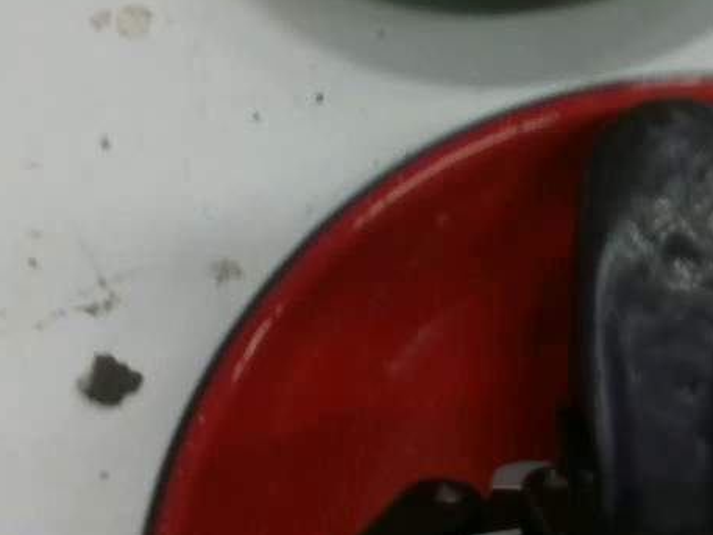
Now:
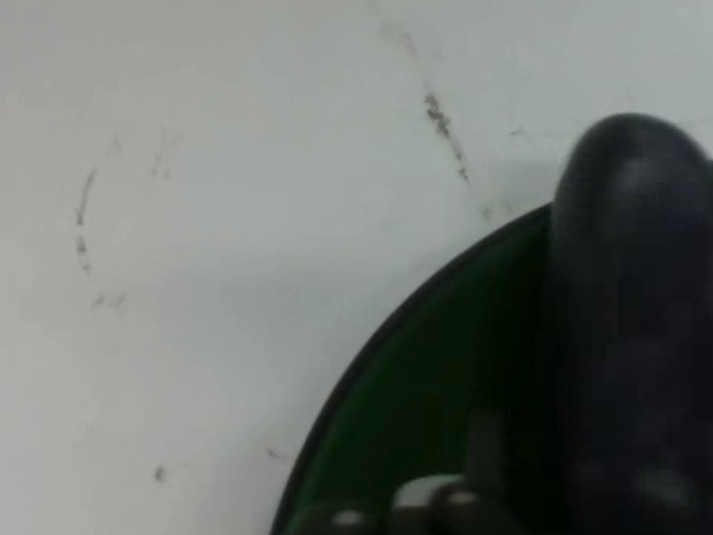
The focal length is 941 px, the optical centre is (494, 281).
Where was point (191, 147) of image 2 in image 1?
out of view
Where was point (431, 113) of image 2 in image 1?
out of view
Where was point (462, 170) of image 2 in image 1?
out of view
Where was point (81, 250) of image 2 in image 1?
out of view
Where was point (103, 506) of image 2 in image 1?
out of view
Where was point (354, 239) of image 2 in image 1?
out of view
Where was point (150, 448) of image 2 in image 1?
out of view
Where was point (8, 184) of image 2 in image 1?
out of view
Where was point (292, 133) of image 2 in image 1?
out of view
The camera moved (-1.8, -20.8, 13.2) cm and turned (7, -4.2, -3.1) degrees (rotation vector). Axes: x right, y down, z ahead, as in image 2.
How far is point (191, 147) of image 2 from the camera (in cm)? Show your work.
Match in image 1: out of view, so can't triangulate
Estimated depth ≈ 30.7 cm
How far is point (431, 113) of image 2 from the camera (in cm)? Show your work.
Match in image 1: out of view, so can't triangulate
Estimated depth ≈ 30.5 cm
